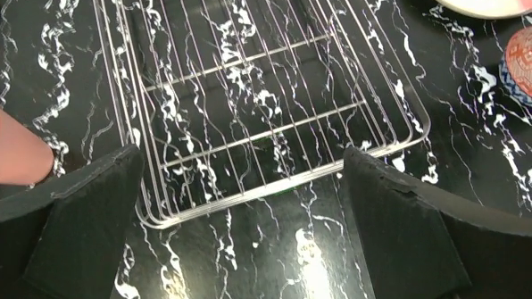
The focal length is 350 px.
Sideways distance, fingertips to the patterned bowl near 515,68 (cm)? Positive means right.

+33.0

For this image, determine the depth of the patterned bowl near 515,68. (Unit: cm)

42.4

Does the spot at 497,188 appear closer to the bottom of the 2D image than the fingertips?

yes

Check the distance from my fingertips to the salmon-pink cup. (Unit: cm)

32.2

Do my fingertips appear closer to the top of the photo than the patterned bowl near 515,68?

no

